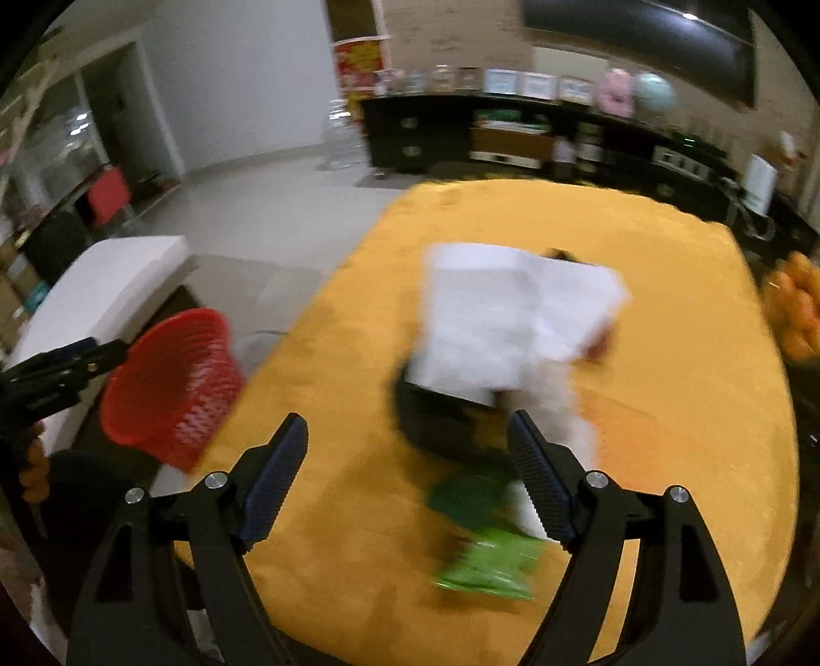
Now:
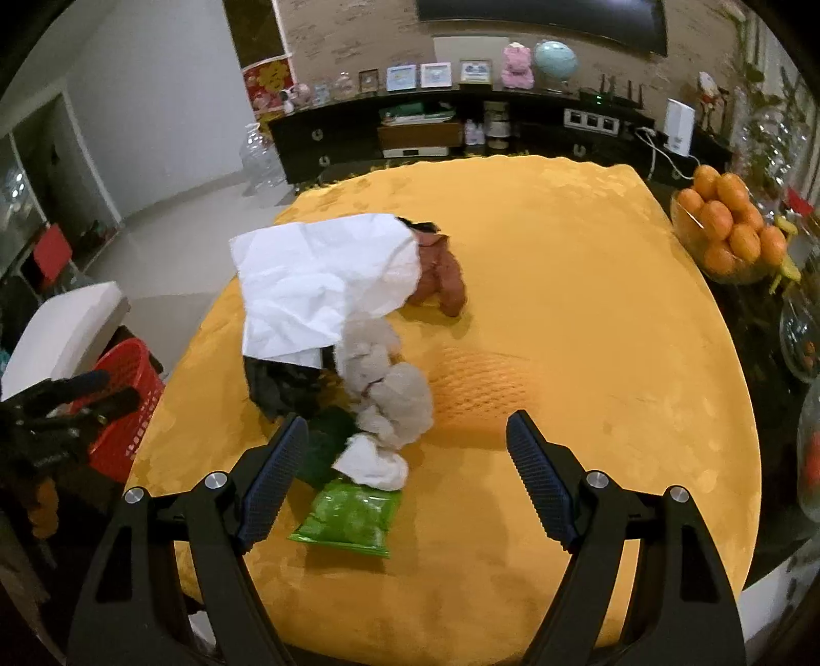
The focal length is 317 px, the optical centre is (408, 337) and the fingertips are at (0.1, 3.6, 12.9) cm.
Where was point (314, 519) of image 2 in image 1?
[469, 567]
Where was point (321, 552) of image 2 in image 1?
[462, 595]
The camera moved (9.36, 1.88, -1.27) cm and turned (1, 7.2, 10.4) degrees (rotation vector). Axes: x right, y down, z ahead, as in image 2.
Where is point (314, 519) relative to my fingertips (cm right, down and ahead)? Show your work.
Same point in image 1: (469, 567)
Lens distortion: too large to triangulate
Depth ≈ 15.8 cm
Right of the camera ≈ -5.5 cm
Down from the camera ≈ 10.7 cm
From the fingertips = (right, down, depth) - fingertips = (-5.5, 10.7, 15.8) - (0.1, 3.6, 12.9) = (-5.6, 7.1, 2.9) cm
Is that point where the fingertips would close? no
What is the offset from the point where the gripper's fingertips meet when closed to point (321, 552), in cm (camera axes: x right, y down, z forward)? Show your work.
Same point in image 1: (462, 595)
Lens distortion: too large to triangulate
Depth ≈ 16.3 cm
Right of the camera ≈ -5.6 cm
Down from the camera ≈ 13.8 cm
From the fingertips = (right, down, depth) - fingertips = (-5.6, 13.8, 16.3) - (0.1, 3.6, 12.9) = (-5.7, 10.2, 3.4) cm
Is that point where the fingertips would close? no
